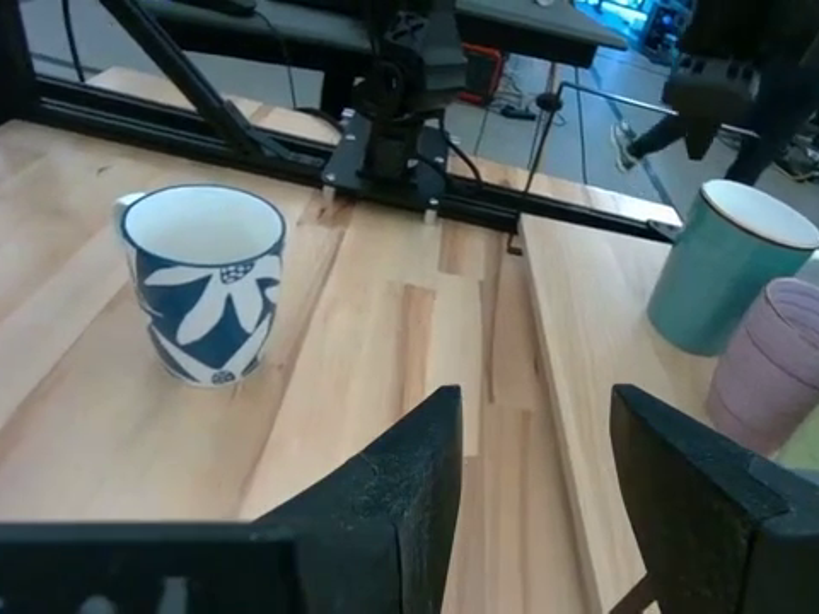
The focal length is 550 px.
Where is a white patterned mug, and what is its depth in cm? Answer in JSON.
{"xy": [200, 231], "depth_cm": 34.6}
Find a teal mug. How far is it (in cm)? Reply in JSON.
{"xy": [746, 241], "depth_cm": 38.5}
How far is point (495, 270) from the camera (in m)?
0.56
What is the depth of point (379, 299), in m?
0.47
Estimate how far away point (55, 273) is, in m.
0.40
